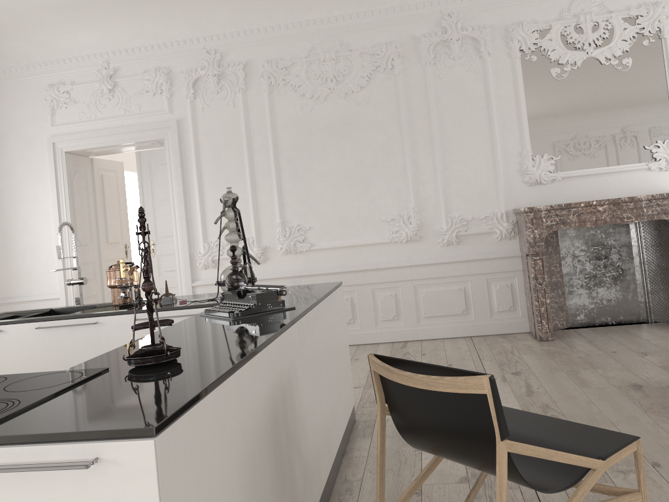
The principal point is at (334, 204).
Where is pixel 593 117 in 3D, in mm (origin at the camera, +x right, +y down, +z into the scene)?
(2570, -867, 5730)

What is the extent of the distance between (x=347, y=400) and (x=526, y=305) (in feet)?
9.79

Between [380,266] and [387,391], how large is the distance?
12.9 feet

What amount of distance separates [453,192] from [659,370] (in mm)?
2490

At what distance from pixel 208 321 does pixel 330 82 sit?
4.07 metres

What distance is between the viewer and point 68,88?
655 cm

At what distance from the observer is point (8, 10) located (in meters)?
5.98

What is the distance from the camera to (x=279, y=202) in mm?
6164

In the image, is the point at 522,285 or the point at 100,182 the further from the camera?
the point at 100,182

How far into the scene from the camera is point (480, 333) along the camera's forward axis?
5812 millimetres

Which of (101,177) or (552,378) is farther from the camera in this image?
(101,177)

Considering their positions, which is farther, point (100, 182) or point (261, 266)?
point (100, 182)

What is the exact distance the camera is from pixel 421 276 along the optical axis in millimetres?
5916

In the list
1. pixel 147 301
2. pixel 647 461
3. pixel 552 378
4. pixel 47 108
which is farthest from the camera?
pixel 47 108

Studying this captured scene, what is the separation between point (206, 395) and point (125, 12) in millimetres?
5786

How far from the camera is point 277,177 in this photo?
618cm

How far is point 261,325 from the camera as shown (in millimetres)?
2237

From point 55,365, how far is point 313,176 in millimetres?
3353

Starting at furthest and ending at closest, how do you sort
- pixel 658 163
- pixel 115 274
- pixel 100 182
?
pixel 100 182 → pixel 658 163 → pixel 115 274

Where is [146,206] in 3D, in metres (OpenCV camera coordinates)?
(-2.29, 0.03, 7.01)

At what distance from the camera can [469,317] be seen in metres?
5.86

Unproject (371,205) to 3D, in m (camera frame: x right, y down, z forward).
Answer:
(0.39, 0.01, 6.03)

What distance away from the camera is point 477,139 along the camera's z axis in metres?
5.89
